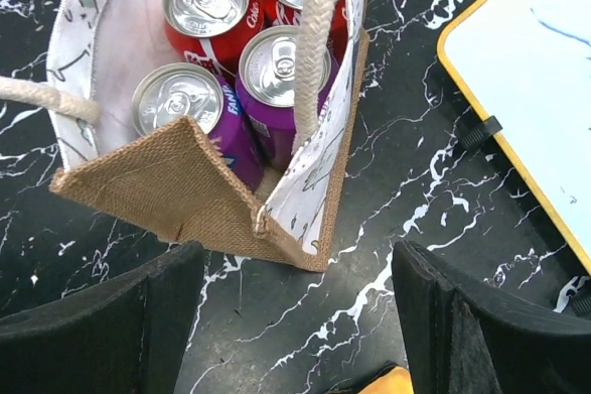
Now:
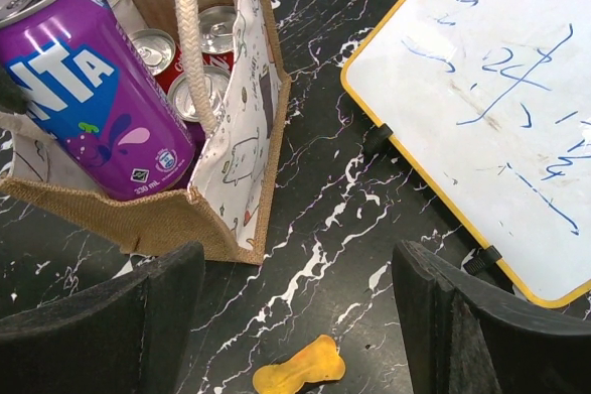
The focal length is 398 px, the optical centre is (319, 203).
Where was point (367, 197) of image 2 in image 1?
[455, 200]
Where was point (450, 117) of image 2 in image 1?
[583, 119]
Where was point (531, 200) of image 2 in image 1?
out of view
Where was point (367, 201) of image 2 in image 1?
[454, 205]
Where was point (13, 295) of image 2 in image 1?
[33, 278]
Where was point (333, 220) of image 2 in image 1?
[413, 224]
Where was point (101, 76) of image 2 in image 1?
moved
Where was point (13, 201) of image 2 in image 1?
[28, 162]
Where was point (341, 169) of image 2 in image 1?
[425, 162]
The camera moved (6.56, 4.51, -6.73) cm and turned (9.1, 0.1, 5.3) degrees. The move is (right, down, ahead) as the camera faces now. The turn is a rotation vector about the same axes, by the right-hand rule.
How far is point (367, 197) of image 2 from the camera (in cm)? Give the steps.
Same point in image 1: (455, 200)
Lens distortion: small
Without the rotation = (455, 200) rotated by (-9.1, -0.1, -5.3) degrees = (458, 251)
Shift in x = 458 - 367 = 91 px
Pixels from centre = 458 - 319 = 139 px
Depth = (focal length * move right - pixels from centre * move ahead) / shift = (398 * 6.56 - 139 * (-6.73)) / 91 = (2610.88 - (-935.47)) / 91 = 3546.35 / 91 = 39.0 cm
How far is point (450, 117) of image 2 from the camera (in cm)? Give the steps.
Same point in image 1: (583, 119)
Lens distortion: small
Without the rotation = (583, 119) rotated by (-9.1, -0.1, -5.3) degrees = (570, 160)
Shift in x = 570 - 450 = 120 px
Pixels from centre = 570 - 319 = 251 px
Depth = (focal length * move right - pixels from centre * move ahead) / shift = (398 * 6.56 - 251 * (-6.73)) / 120 = (2610.88 - (-1689.23)) / 120 = 4300.11 / 120 = 35.8 cm
